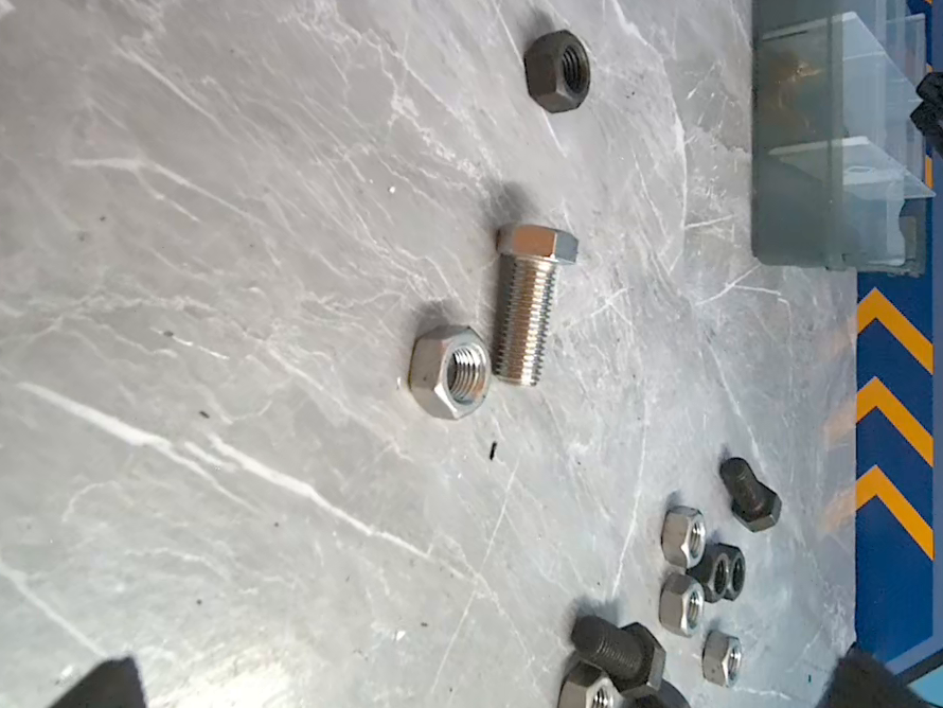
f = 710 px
Question: Can I get the width of the large silver nut located at (454, 365)?
Answer: 2.6 centimetres

Question: please estimate depth for the large silver nut located at (454, 365)
Answer: 21.5 centimetres

